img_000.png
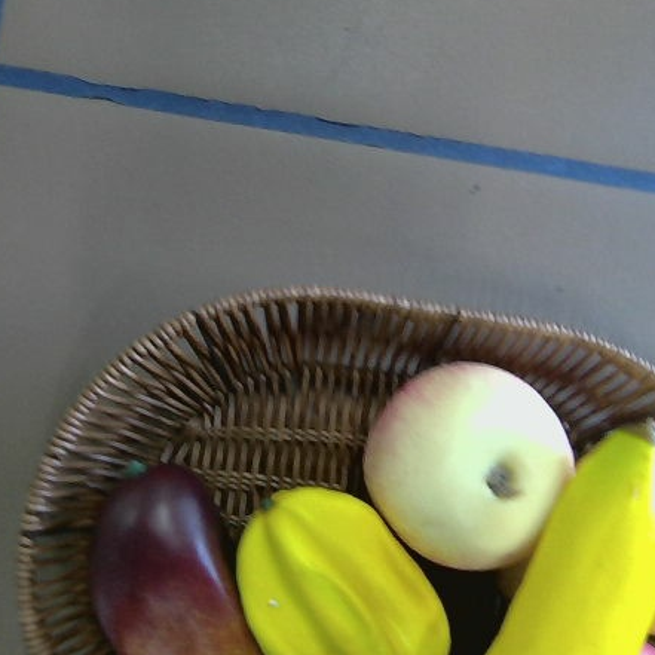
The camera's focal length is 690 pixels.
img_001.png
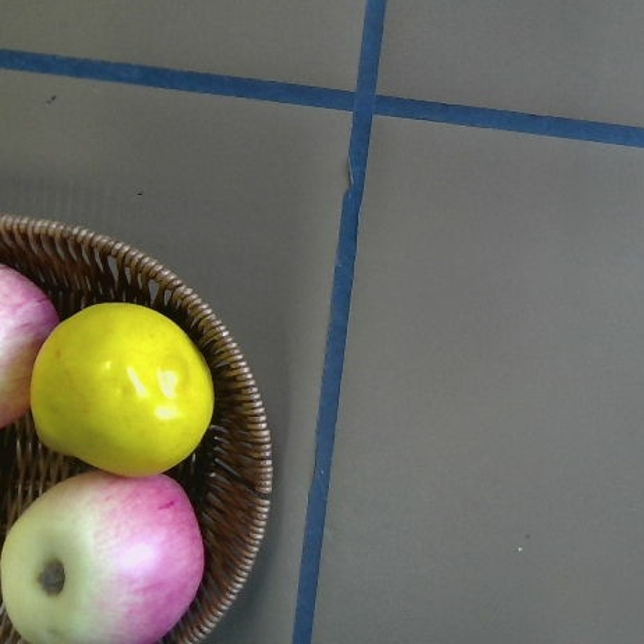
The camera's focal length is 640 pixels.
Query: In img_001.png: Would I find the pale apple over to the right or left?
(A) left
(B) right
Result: A
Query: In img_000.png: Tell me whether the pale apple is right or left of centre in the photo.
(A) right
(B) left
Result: A
